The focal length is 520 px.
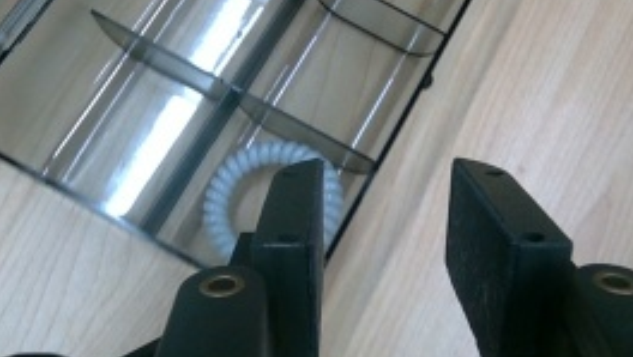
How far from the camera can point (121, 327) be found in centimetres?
19.6

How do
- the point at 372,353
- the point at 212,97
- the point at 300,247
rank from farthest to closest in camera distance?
the point at 212,97 → the point at 372,353 → the point at 300,247

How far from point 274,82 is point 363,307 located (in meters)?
0.099

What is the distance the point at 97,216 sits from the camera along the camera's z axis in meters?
0.206

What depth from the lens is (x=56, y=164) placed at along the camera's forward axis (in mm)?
211

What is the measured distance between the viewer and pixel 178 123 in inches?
8.51

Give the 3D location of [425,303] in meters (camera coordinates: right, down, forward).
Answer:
(0.043, 0.049, 0.199)

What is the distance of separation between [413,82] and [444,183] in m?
0.045

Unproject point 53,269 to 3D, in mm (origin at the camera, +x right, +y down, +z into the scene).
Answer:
(-99, 35, 201)

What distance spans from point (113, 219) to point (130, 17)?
3.37 inches

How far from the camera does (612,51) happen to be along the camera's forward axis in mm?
229

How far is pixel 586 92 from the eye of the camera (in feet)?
0.733

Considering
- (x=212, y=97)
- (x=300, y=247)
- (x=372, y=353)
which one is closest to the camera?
(x=300, y=247)

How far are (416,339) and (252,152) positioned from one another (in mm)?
98

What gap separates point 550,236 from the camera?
77 millimetres

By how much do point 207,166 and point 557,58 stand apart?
158 mm

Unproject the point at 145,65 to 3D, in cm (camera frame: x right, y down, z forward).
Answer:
(-7.0, -4.6, 22.2)

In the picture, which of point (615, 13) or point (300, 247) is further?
point (615, 13)

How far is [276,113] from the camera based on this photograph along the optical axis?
0.646 ft

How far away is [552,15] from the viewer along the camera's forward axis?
0.233 m

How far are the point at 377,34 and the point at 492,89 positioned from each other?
0.180 feet

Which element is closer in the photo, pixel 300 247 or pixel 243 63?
pixel 300 247

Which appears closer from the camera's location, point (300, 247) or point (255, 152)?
point (300, 247)
